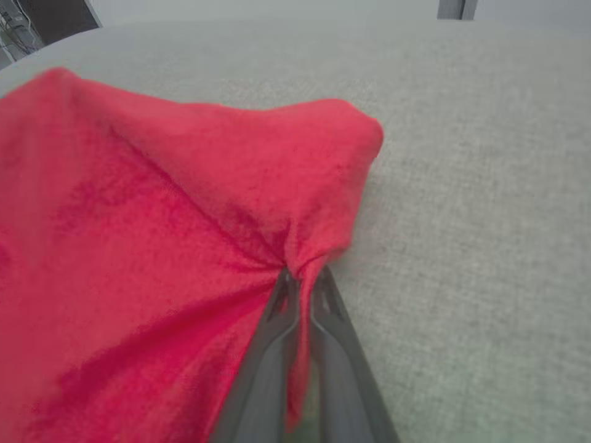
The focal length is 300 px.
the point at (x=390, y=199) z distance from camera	0.137 metres
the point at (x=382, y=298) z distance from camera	0.109 metres
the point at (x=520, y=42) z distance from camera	0.232 metres
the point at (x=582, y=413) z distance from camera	0.079 metres
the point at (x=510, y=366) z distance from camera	0.089 metres
